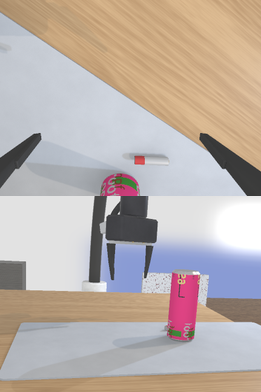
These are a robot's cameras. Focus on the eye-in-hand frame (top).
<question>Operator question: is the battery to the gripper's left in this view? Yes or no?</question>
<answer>no</answer>
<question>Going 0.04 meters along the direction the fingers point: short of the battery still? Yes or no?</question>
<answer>yes</answer>
